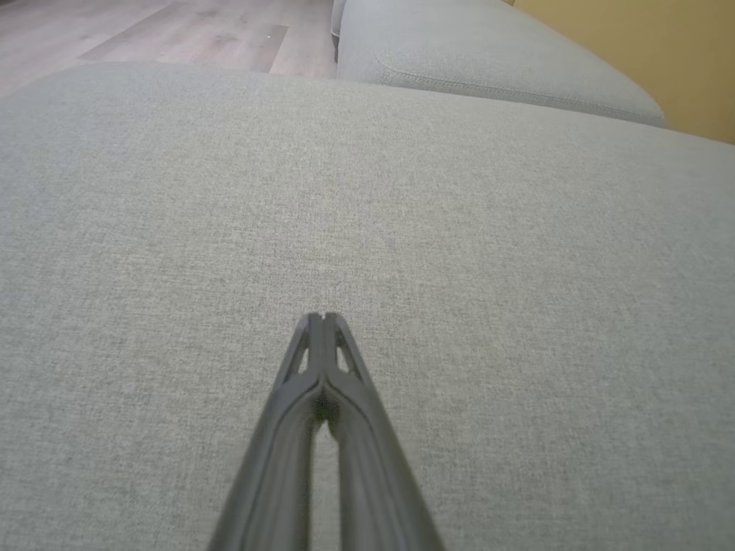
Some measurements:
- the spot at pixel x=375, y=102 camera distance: 0.354 m
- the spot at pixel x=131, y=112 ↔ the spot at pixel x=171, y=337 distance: 0.221 m
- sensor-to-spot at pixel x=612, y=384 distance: 0.178 m
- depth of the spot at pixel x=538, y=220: 0.245 m
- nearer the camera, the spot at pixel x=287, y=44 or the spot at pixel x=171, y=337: the spot at pixel x=171, y=337
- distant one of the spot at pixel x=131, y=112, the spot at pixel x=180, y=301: the spot at pixel x=131, y=112
